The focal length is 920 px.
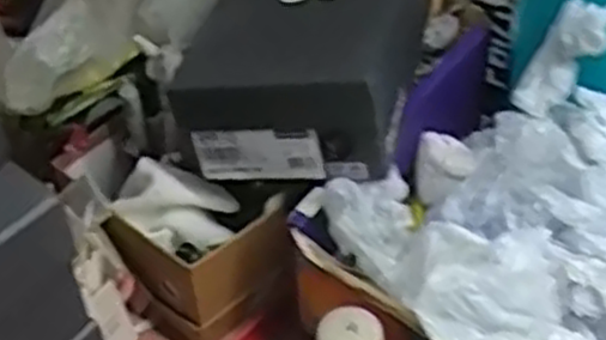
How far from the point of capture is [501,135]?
0.764m

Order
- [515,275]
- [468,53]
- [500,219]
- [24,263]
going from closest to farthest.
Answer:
[24,263], [515,275], [500,219], [468,53]

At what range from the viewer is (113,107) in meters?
0.840

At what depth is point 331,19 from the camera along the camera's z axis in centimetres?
73.4

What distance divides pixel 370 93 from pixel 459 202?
126mm

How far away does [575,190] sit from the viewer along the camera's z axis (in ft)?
2.302

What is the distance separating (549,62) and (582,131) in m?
0.072

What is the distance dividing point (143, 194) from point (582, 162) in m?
0.354

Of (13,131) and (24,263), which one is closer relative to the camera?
(24,263)

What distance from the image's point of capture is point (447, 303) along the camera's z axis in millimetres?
593

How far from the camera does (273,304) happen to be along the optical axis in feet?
2.554

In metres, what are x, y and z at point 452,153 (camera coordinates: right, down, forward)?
(0.128, -0.014, 0.795)

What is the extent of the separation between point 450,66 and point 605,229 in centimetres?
20.1

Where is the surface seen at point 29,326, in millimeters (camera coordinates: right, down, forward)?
(-127, 72, 418)

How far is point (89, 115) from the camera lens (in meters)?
0.833

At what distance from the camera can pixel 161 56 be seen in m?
0.823

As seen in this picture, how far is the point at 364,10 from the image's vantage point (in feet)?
2.374

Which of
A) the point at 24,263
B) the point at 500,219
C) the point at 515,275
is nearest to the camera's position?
the point at 24,263

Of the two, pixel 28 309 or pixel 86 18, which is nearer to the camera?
pixel 28 309

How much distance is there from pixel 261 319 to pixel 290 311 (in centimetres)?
2.6

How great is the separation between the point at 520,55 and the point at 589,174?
152 mm

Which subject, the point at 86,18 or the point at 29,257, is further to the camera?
the point at 86,18

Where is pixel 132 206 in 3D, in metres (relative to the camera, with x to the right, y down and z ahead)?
(-0.143, 0.031, 0.762)
